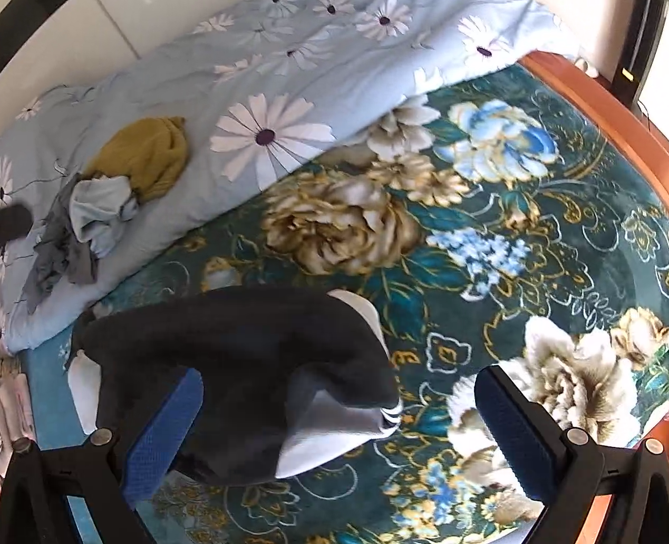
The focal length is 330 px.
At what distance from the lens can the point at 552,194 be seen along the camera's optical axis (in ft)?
1.226

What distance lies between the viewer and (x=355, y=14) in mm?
569

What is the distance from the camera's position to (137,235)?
0.502m

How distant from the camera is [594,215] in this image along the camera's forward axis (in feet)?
1.130

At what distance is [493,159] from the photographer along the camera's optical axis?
0.419 metres

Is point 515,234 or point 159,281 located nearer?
point 515,234

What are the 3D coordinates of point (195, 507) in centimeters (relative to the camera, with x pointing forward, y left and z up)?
(33.6, 19.5, -33.2)

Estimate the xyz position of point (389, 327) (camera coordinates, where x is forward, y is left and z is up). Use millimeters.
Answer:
(369, -64, -65)

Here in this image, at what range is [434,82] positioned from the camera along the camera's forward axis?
47.7 cm

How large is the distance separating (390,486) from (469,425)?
0.112 metres

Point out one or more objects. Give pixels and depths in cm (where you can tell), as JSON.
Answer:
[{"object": "pale blue daisy-print quilt", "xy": [317, 65], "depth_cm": 51.7}, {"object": "mustard-yellow garment", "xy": [148, 160], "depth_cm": 49.2}, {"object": "teal blanket", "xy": [523, 239], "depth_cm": 36.3}, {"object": "bed", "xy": [655, 160]}]

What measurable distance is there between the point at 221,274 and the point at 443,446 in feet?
1.249

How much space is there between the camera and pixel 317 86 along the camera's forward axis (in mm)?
486

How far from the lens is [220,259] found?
0.479 metres

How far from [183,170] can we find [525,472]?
1.958 feet

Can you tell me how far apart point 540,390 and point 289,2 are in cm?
108.9

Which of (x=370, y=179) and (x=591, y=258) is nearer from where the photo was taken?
(x=591, y=258)

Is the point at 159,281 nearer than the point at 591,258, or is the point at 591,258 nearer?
the point at 591,258
